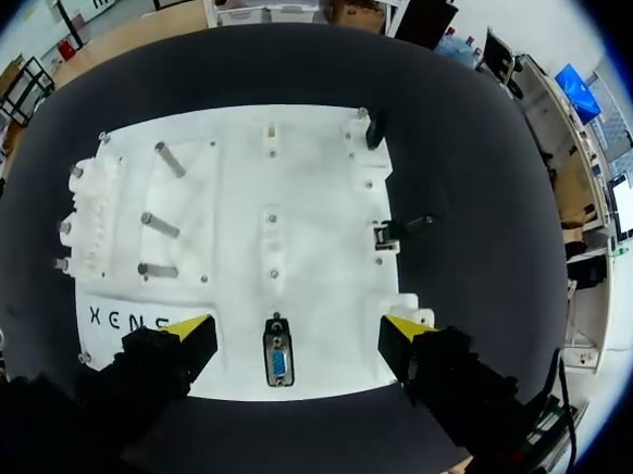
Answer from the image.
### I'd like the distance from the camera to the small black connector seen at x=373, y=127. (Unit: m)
0.149 m

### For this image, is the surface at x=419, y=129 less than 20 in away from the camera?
yes

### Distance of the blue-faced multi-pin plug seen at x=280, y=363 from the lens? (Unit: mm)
105 mm

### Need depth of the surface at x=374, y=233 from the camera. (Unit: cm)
15.6 cm

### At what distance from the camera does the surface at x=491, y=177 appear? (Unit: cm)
22.2 cm

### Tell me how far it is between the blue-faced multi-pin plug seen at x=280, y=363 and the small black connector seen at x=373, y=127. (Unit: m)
0.162 m

